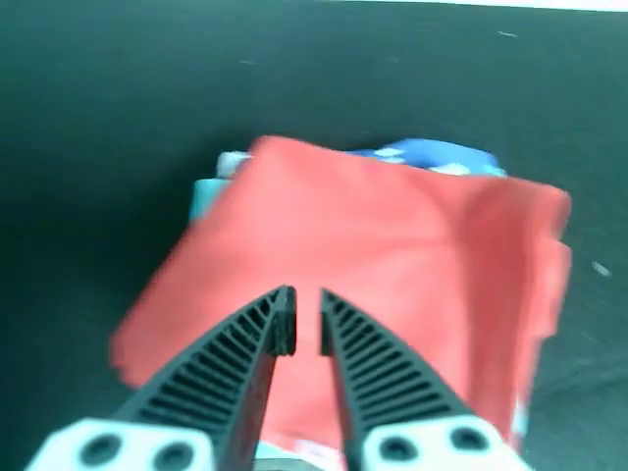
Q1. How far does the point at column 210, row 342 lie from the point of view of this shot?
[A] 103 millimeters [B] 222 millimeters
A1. [A]

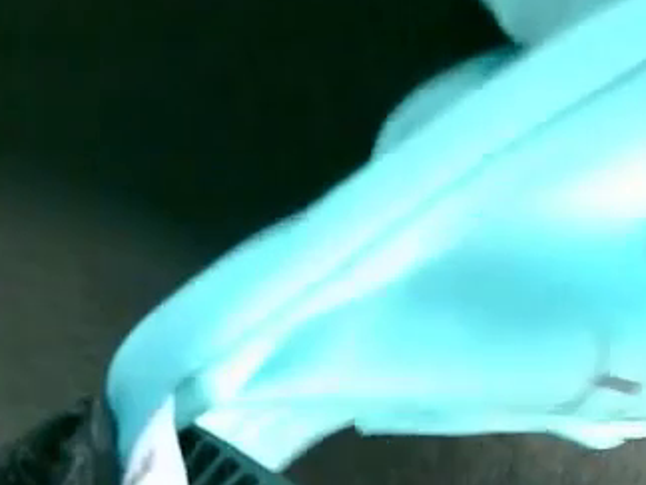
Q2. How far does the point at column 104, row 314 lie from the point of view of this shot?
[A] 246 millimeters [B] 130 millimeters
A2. [A]

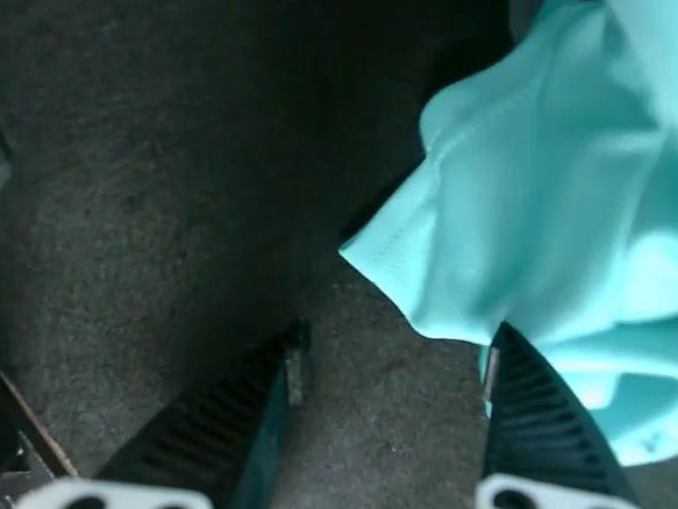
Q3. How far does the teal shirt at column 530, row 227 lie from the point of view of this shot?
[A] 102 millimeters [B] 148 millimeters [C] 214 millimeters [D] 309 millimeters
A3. [B]

